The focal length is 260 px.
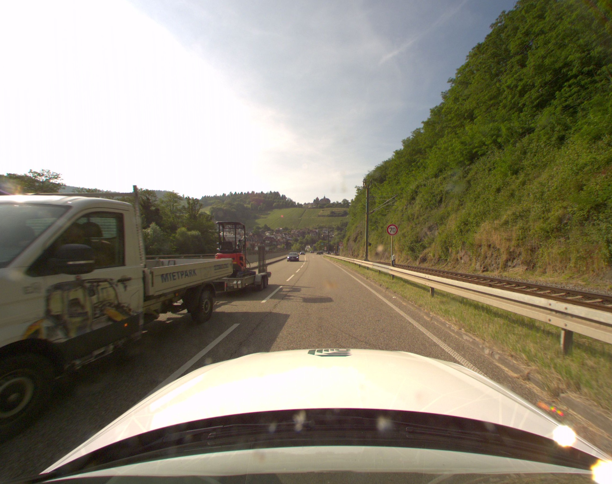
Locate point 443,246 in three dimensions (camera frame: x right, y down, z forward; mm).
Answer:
(13688, 450, 24776)

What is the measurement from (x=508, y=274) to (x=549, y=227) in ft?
11.3

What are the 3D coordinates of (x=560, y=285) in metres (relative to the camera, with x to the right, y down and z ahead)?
(10.54, 1.77, 9.92)

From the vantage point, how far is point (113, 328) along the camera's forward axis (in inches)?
136

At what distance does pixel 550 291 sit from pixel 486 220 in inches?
447

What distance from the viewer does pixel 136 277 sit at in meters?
3.87

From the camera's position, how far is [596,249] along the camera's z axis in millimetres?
10353

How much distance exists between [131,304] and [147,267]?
530 millimetres

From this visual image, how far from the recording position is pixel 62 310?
114 inches

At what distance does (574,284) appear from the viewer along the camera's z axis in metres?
10.7

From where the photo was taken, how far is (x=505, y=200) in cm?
1821

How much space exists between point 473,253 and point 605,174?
9366mm

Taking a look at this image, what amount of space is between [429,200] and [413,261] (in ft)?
27.0

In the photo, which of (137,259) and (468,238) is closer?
(137,259)

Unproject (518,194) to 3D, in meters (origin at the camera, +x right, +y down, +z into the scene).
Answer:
(14.65, -3.23, 16.90)

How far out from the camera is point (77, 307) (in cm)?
301

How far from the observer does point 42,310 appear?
2.89m

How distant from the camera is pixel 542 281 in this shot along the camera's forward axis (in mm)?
11264

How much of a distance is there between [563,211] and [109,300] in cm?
1885

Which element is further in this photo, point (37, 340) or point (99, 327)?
point (99, 327)

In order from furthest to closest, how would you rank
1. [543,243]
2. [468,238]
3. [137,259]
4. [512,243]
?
[468,238], [512,243], [543,243], [137,259]

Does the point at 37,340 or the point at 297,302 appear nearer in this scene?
the point at 37,340

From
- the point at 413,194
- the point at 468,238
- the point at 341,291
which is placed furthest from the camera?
the point at 413,194
